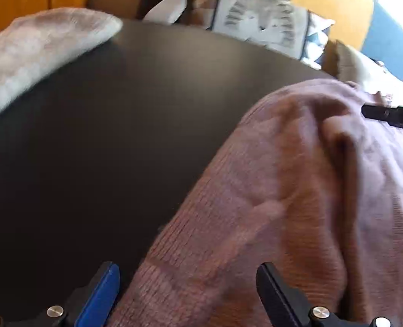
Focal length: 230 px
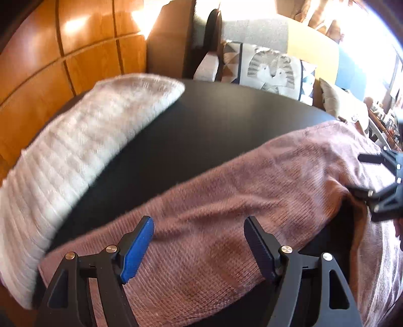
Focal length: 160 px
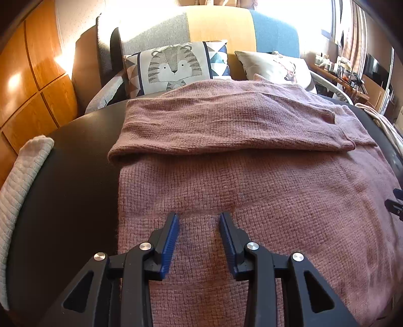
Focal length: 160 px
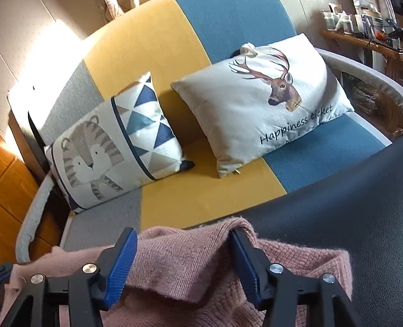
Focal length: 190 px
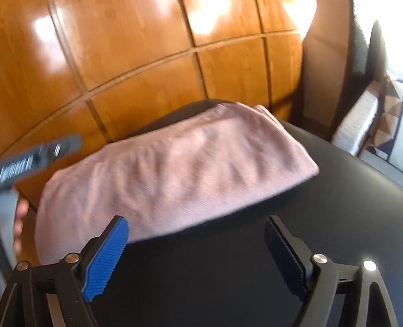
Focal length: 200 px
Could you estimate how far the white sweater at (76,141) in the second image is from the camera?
0.162 metres
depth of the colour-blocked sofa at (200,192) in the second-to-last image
0.501 metres
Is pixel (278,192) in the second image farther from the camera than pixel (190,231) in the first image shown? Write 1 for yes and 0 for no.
1
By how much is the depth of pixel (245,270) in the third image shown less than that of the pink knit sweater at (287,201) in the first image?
0.092 metres
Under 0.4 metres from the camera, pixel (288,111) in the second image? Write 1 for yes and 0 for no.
1
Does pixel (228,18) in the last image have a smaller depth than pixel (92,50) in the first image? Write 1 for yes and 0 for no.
0
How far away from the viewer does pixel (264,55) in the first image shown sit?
0.378 metres
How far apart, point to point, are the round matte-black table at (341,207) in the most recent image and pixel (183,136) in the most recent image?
0.301 metres
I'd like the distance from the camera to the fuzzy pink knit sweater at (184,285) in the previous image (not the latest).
0.099 metres
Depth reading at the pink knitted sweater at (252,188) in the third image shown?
0.129 metres
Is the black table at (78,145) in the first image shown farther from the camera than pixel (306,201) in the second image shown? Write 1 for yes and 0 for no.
1
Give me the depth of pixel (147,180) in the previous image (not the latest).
0.578 metres
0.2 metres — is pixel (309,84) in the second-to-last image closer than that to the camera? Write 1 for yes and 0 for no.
0
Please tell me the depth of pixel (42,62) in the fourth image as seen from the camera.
0.611 metres
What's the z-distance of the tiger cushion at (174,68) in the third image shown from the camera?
0.579 metres
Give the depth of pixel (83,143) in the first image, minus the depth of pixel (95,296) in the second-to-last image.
0.120 metres
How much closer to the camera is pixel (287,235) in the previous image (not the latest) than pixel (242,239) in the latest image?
0.107 metres
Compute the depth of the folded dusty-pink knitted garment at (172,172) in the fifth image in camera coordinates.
0.277 metres
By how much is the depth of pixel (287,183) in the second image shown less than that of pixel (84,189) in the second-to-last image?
0.408 metres
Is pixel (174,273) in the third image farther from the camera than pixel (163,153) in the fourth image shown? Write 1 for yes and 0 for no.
0
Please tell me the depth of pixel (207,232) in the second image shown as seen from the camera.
0.135 metres
